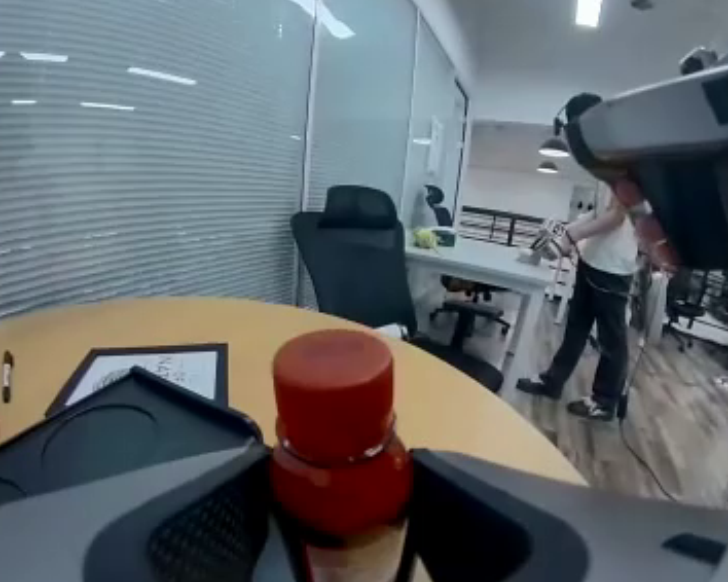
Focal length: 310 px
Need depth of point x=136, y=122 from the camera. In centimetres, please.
60.2
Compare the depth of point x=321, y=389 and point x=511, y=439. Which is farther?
point x=511, y=439
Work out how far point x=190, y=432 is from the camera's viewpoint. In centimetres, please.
18.2
